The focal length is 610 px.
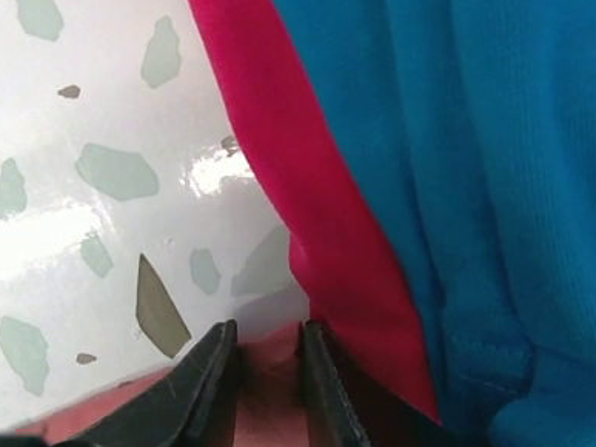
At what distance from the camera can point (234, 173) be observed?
0.146 meters

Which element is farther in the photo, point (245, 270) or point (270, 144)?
point (245, 270)

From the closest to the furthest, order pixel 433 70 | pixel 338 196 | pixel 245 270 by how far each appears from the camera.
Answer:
pixel 433 70 → pixel 338 196 → pixel 245 270

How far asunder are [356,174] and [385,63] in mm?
24

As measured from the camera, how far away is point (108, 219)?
0.148 metres

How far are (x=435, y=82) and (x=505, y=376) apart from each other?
0.056 meters

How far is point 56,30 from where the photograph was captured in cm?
14.2

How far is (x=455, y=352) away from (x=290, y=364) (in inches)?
1.74

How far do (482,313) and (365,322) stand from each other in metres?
0.035

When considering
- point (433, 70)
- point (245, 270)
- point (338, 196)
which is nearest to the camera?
point (433, 70)

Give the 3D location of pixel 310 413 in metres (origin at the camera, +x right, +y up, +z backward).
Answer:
(0.003, -0.041, -0.129)

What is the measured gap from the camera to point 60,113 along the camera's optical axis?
0.474 ft

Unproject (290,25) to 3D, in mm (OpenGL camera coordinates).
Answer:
(-1, 35, -109)

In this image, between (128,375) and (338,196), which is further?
(128,375)

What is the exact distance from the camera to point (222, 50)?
0.123 meters

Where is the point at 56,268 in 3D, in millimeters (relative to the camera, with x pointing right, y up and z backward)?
(-61, -11, -150)

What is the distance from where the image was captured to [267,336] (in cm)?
15.0

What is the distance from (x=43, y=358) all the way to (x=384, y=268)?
9.1 centimetres

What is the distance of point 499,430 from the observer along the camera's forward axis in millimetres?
114

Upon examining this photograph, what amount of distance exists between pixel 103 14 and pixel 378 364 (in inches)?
4.03

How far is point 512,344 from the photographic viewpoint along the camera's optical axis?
0.108 m

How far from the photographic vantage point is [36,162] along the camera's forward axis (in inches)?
5.76
